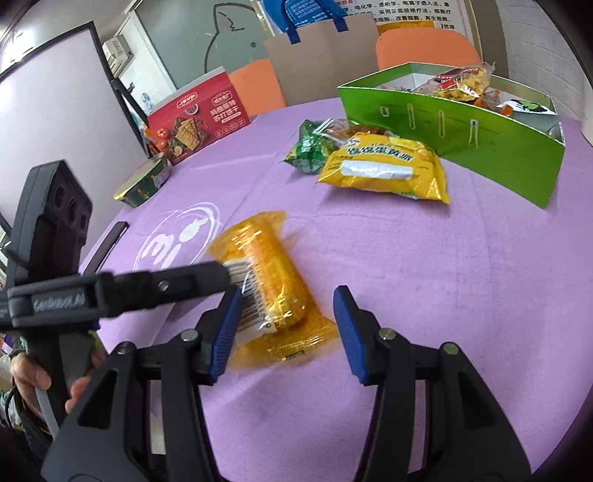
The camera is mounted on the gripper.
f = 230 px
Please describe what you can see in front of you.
A table with a purple cloth holds several packaged snacks, a red box, a round tin-like container and an open green box with packets in it. A golden-yellow packet lies just ahead of the black gripper fingers. Orange chairs and a brown paper bag are visible behind the table.
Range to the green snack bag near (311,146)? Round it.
9 inches
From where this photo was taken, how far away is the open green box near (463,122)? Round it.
5 inches
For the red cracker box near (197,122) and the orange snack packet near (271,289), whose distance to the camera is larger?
The red cracker box
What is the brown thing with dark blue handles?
A paper bag
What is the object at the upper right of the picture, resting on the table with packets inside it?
An open green box
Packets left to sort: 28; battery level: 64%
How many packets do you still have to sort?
I still have 28 packets left to sort.
